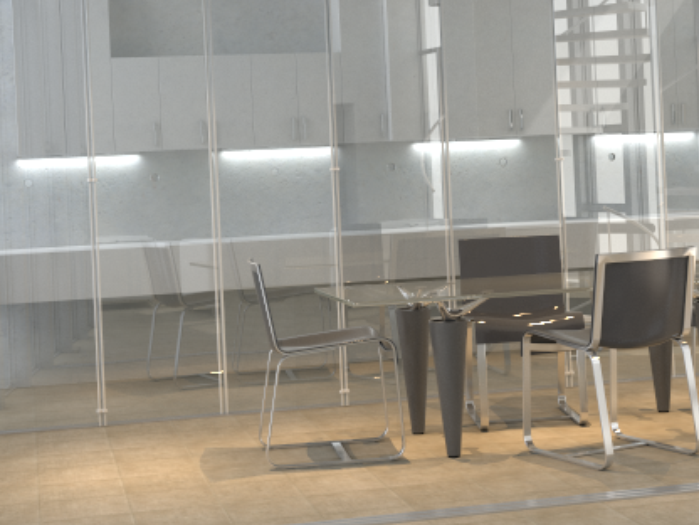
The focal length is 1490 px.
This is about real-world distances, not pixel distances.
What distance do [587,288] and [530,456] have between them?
800 mm

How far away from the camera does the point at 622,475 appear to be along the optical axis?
6.27 metres

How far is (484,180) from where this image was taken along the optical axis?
8.54m

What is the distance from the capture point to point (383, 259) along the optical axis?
842cm

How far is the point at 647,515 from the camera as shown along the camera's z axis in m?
5.57

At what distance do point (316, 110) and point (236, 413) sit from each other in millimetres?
1730

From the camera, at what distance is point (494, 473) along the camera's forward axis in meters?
6.43

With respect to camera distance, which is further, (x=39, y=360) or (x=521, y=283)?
(x=39, y=360)

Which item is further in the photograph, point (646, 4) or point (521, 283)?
point (646, 4)

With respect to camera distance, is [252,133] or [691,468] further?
[252,133]

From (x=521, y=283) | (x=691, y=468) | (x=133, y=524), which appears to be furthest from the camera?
(x=521, y=283)

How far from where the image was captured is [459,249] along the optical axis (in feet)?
26.1

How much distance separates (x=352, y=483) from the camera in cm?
638

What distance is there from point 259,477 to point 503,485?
1.11 metres

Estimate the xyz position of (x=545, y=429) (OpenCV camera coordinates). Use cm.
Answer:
(97, 82, 739)

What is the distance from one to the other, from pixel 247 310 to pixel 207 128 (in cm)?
103

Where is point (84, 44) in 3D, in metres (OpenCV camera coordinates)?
(-1.42, -1.17, 7.99)

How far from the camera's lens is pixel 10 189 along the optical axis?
7978 mm

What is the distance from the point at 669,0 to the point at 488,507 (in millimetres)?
4090

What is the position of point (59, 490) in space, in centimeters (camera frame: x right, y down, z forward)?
(-125, 97, 654)

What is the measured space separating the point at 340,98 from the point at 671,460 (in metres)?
2.90

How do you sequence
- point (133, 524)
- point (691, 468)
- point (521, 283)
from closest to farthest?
point (133, 524) → point (691, 468) → point (521, 283)

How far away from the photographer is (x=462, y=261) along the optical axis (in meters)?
7.94
